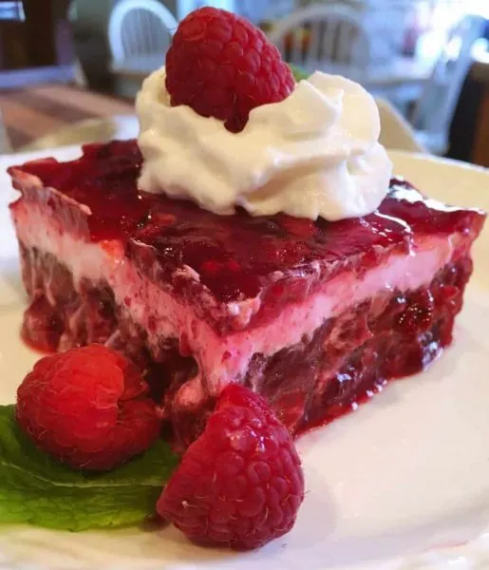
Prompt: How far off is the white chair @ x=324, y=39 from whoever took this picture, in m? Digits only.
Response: 4.12

